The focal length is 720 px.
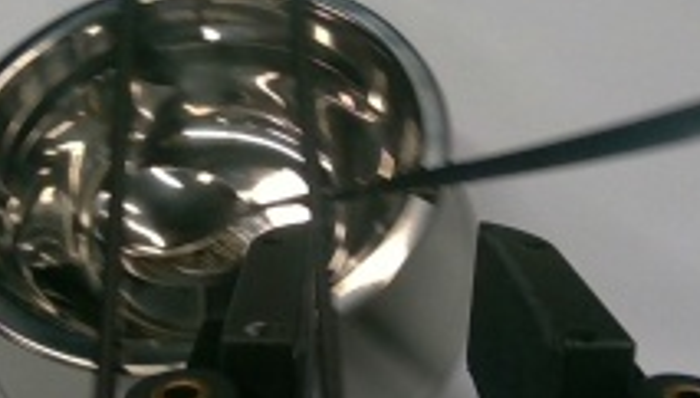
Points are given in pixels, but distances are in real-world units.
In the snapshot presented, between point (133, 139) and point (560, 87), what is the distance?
0.513 ft

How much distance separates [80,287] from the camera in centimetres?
20.3

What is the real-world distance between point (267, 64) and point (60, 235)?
84mm

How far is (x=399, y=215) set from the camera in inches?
6.92

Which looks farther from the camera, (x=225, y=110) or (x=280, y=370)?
(x=225, y=110)

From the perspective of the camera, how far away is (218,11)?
231 millimetres

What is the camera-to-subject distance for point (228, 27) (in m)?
0.232

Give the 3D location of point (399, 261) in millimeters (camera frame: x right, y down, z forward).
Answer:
(11, 15, 167)

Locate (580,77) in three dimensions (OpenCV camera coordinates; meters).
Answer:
(0.087, -0.046, 0.275)

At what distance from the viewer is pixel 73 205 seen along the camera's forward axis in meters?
0.217

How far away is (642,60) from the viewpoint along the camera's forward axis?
28.1cm

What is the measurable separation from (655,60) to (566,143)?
14.8 cm

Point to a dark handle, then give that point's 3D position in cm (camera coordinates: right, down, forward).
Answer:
(580, 146), at (4.9, -1.1, 15.4)

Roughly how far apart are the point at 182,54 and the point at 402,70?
2.96 inches

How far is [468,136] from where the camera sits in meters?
0.258

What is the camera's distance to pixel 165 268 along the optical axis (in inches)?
8.42

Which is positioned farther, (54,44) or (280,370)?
(54,44)

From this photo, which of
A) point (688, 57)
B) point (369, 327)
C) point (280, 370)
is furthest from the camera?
point (688, 57)
